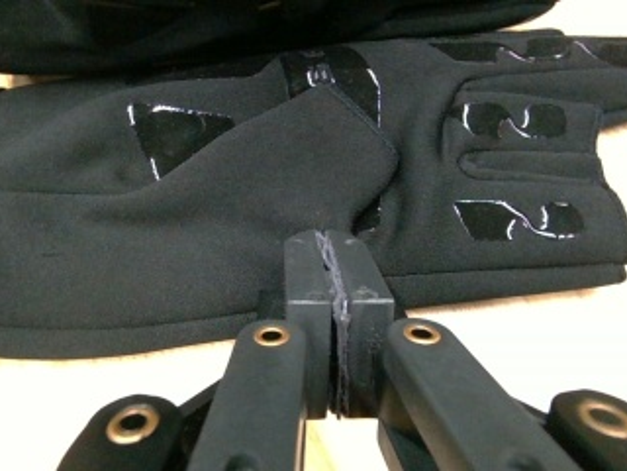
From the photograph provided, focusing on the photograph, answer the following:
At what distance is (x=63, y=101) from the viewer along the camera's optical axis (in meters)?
0.145

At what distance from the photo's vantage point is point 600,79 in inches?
5.97

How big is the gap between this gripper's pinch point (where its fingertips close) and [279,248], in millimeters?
11

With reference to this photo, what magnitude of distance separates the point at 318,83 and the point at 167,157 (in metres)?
0.056

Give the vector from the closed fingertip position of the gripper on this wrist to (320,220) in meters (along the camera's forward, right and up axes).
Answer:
(0.003, 0.000, 0.010)

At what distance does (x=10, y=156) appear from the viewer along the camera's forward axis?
122mm

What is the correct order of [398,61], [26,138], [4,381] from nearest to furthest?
[4,381] < [26,138] < [398,61]

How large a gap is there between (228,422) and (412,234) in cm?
8.2

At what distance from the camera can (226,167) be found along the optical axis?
0.396ft

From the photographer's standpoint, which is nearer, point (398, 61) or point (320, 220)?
point (320, 220)

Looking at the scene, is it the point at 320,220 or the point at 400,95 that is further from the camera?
the point at 400,95

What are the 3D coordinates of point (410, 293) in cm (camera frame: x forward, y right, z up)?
(12.2, 2.7, -1.6)

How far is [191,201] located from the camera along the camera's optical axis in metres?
0.119

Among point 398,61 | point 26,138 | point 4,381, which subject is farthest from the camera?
point 398,61

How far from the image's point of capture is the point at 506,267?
11.9 cm

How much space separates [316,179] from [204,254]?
37 millimetres

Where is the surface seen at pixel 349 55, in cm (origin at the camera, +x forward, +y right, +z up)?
(15.5, 1.3, 6.5)

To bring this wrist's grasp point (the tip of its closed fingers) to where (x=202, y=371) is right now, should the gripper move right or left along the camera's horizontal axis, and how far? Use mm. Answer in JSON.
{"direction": "left", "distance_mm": 29}

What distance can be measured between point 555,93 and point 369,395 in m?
0.130

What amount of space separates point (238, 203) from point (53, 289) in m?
0.053

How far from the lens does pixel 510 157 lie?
13.7 cm

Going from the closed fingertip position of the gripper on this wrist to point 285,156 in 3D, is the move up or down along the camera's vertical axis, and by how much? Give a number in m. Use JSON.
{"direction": "up", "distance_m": 0.030}

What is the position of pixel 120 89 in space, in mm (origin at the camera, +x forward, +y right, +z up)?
(148, -69, 52)

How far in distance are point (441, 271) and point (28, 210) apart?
0.117 meters

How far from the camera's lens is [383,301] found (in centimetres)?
7.3

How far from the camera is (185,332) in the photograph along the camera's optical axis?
106 millimetres

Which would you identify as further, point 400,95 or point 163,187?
point 400,95
